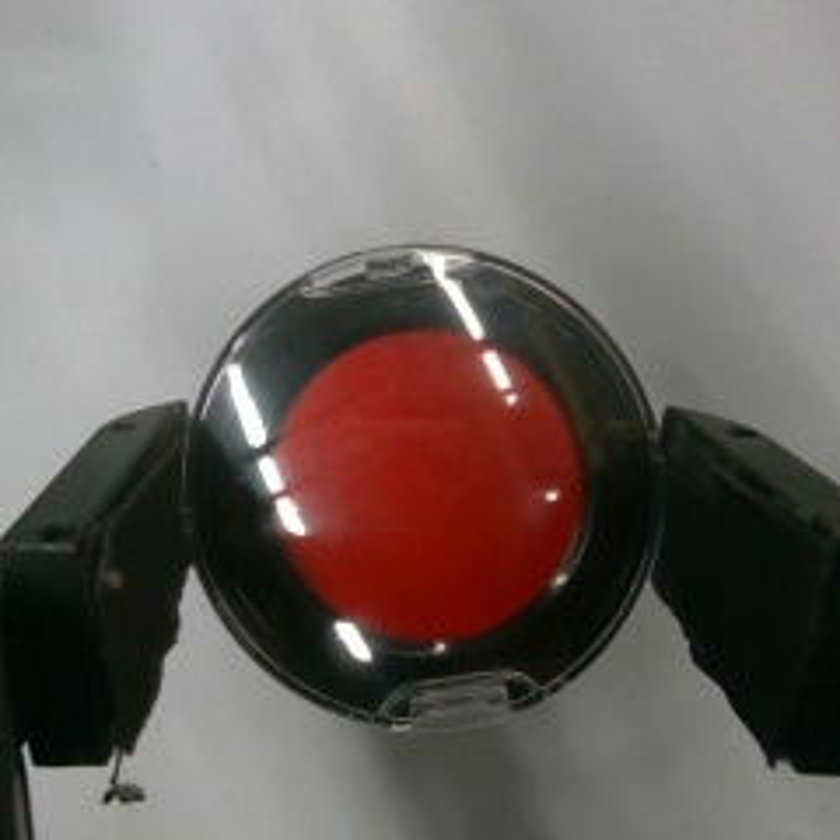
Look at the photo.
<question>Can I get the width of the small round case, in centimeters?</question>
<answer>About 5.1 centimeters</answer>
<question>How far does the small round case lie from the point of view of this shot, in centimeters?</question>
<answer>About 8.3 centimeters</answer>
